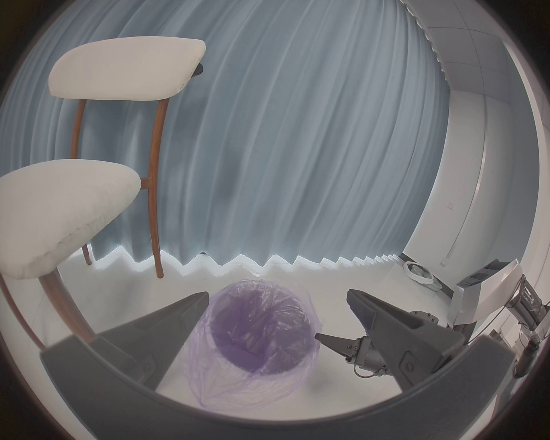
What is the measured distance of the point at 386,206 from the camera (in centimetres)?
100.2

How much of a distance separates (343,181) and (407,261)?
1.688 meters

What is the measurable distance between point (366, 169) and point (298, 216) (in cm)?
50.1

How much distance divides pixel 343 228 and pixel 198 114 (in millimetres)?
962

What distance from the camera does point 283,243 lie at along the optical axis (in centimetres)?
85.8

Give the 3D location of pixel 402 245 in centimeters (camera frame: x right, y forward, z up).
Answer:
(169.5, 156.8, -32.6)

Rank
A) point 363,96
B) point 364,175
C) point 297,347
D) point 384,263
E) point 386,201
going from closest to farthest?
point 297,347
point 363,96
point 364,175
point 386,201
point 384,263

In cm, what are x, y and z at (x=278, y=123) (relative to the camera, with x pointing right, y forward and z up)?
(1.7, 51.5, 37.9)

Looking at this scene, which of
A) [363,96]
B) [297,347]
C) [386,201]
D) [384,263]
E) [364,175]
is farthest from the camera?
[384,263]

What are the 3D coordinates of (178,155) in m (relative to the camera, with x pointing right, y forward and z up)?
(-0.337, 0.442, 0.228)

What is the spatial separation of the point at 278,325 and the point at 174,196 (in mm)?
541

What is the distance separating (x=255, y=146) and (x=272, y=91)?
0.737 feet

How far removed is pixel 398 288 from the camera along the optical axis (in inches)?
38.40

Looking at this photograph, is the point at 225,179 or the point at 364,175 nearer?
the point at 225,179

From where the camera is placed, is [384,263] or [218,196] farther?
[384,263]

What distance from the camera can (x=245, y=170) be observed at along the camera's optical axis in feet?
1.647

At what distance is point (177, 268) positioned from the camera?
57.4 centimetres

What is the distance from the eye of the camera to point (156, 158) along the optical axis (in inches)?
12.48

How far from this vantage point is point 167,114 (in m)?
0.370

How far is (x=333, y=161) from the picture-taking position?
2.185 feet

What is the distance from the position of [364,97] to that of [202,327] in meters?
1.044

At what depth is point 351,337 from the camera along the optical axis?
1.620 ft

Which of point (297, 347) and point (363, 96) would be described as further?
point (363, 96)
